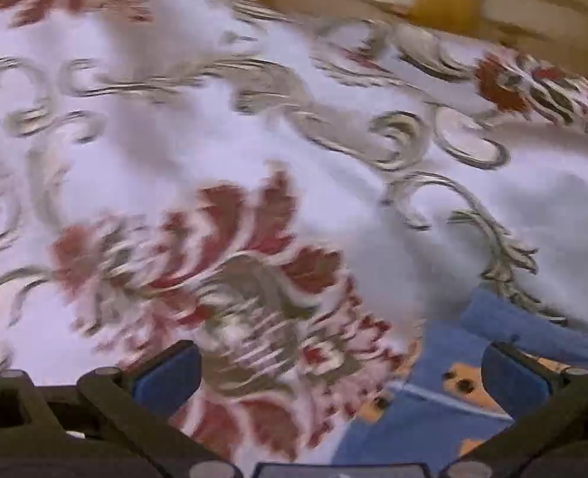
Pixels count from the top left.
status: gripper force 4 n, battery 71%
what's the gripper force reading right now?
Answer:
4 n
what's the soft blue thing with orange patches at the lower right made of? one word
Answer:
fabric
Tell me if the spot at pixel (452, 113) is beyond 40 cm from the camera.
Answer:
no
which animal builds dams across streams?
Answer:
the beaver
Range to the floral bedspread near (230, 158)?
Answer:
The floral bedspread near (230, 158) sits about 23.9 cm away.
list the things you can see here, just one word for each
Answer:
bedspread, cloth, gripper
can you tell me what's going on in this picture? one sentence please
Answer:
a robot gripper is held over a pale fabric with red flowers and scrolls, with a blue cloth with orange patches lying at the lower right.
